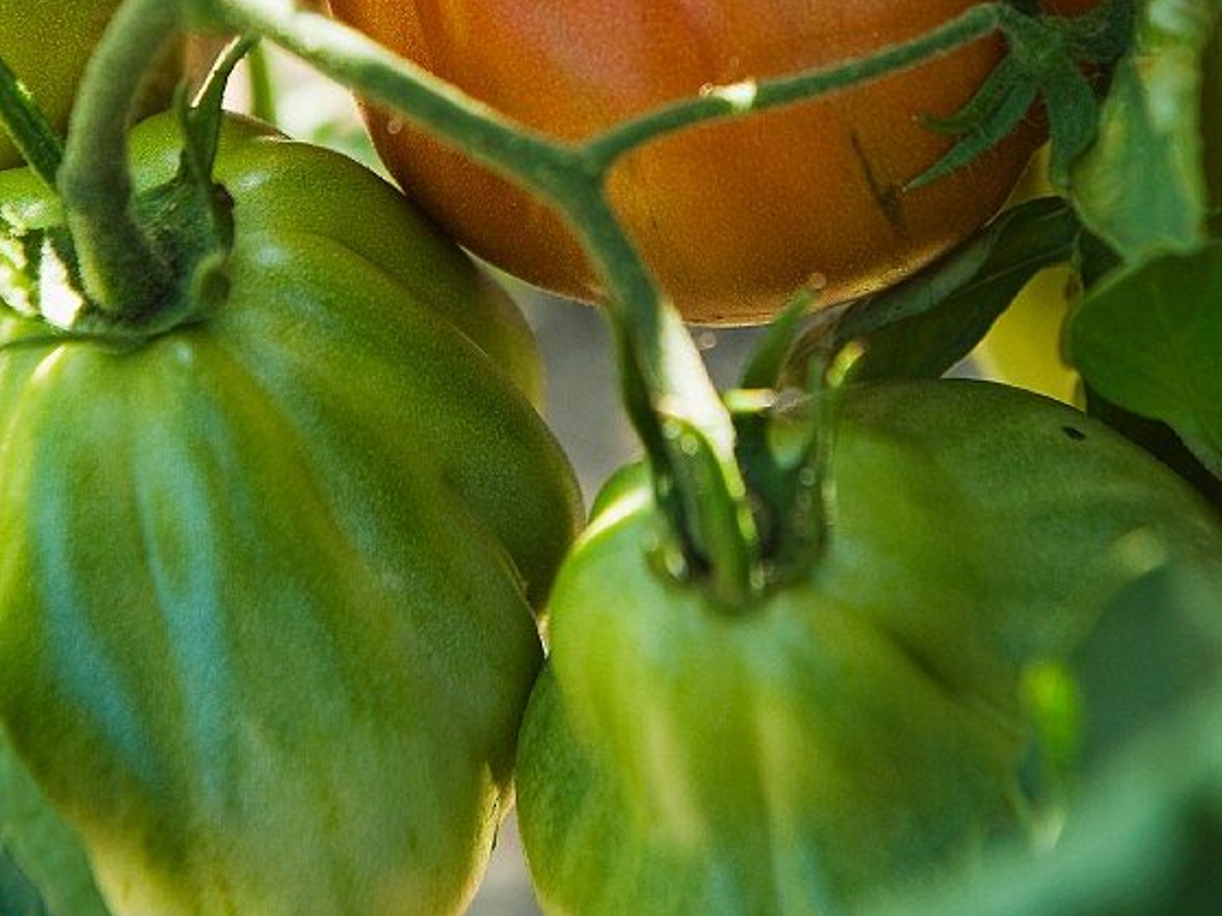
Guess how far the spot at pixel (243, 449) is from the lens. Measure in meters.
0.393 meters.
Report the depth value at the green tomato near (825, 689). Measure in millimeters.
346 millimeters.
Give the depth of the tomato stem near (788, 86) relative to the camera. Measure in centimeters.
36.4 centimeters.
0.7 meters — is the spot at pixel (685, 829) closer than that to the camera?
Yes.
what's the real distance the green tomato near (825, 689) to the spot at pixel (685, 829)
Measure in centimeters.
2.0 centimeters.
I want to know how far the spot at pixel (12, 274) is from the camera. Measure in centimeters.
41.1 centimeters.
